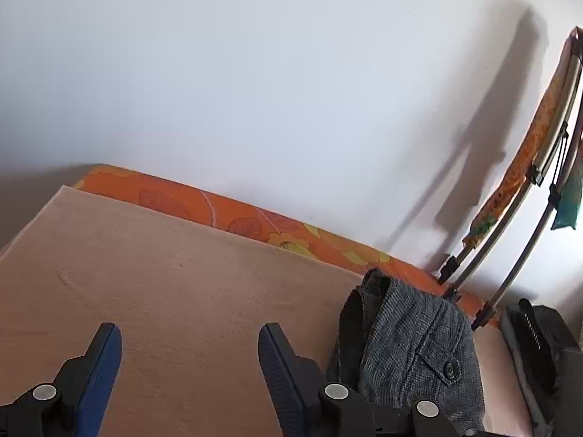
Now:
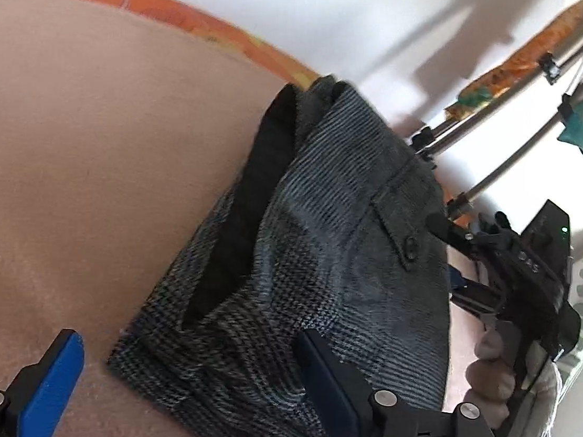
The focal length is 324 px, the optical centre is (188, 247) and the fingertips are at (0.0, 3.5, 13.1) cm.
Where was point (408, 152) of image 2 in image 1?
[438, 303]
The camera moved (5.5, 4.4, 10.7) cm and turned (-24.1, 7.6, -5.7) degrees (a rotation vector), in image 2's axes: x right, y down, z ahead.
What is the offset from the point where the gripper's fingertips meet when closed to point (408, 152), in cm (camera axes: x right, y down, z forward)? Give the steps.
In image 1: (438, 303)
Lens distortion: too large to triangulate
Depth ≈ 21.5 cm
Right of the camera ≈ 18.3 cm
Down from the camera ≈ -7.8 cm
Offset = (right, down, depth) − fingertips = (18.3, -7.8, 21.5) − (0.0, 3.5, 13.1) = (18.3, -11.3, 8.4) cm
Between the fingers? no
